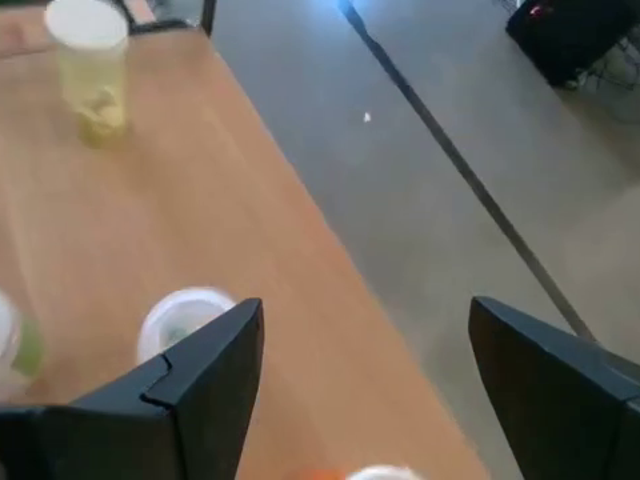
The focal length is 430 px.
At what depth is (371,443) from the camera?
19.7cm

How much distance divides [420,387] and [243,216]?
125 millimetres

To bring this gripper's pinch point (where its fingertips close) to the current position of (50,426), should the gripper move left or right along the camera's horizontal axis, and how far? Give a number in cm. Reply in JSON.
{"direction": "left", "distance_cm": 3.6}

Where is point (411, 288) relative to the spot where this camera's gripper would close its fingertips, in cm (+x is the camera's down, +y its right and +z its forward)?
(14.7, 29.9, 135.9)

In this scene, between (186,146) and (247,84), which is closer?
(186,146)

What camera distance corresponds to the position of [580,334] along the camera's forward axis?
1660 millimetres

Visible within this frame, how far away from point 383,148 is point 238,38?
70.7 cm

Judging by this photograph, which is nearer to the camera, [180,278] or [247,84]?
[180,278]

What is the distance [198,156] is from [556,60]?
262.8 centimetres

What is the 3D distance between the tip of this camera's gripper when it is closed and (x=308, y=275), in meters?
0.114

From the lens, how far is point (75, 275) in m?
0.183

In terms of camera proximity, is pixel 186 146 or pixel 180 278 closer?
pixel 180 278

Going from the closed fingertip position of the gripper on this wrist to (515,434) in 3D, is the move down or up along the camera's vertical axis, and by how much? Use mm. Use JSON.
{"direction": "down", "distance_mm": 20}

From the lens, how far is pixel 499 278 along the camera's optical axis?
162.6 cm

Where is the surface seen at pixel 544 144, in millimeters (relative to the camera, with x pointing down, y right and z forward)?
(-471, 1110, 2088)

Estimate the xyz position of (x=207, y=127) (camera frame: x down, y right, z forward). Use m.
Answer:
(-0.061, -0.061, 0.236)

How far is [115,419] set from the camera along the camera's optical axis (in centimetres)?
4.5

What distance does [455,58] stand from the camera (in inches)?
83.48

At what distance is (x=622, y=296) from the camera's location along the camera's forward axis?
72.35 inches

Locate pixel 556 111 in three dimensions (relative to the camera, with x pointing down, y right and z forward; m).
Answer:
(-0.687, 1.263, 2.251)

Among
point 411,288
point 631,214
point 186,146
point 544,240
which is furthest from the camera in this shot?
point 631,214

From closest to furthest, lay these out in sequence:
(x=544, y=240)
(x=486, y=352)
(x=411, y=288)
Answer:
(x=486, y=352) → (x=411, y=288) → (x=544, y=240)

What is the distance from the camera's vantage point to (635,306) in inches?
72.67

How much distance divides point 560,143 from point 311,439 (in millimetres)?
2381

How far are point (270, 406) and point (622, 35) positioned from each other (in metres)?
2.668

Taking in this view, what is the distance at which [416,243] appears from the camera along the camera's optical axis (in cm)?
155.5

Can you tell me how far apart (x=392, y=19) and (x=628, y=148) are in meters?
1.524
